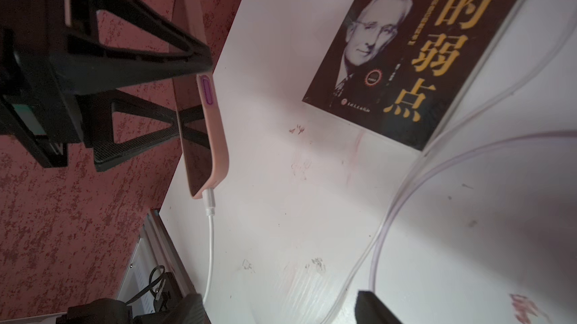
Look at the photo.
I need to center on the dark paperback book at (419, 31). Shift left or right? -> right
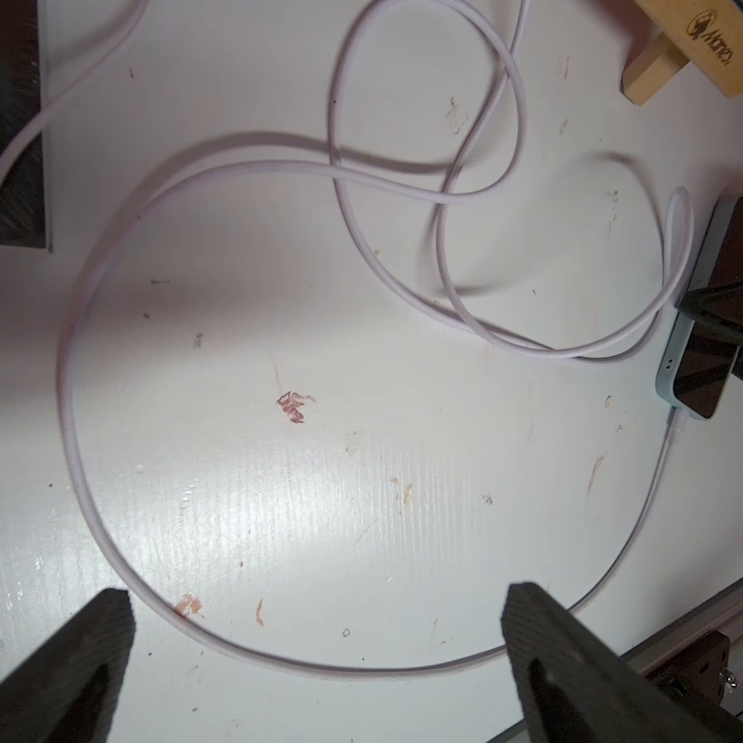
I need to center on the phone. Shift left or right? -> right
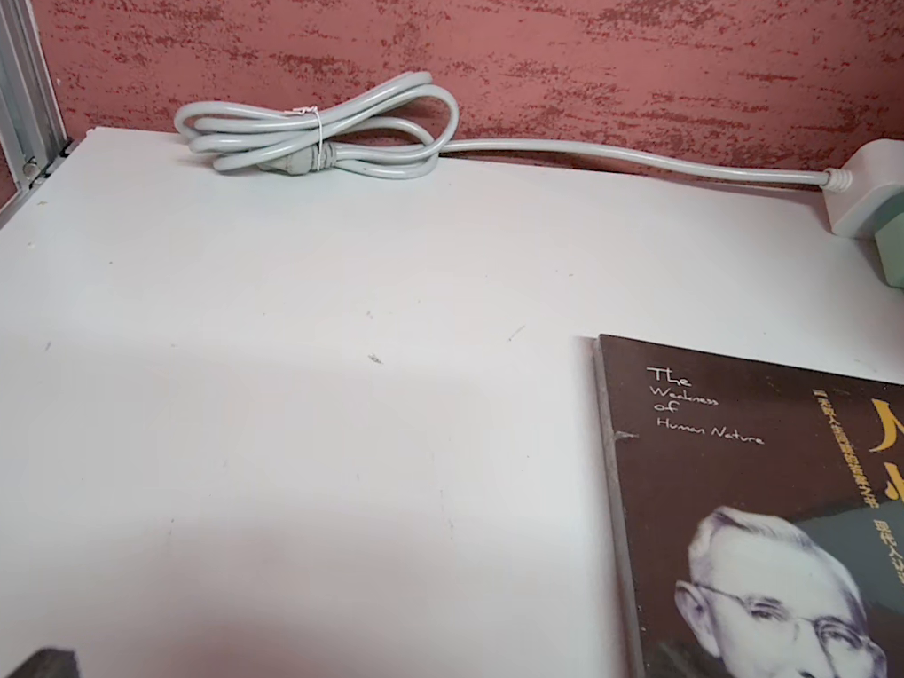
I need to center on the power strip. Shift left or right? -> right
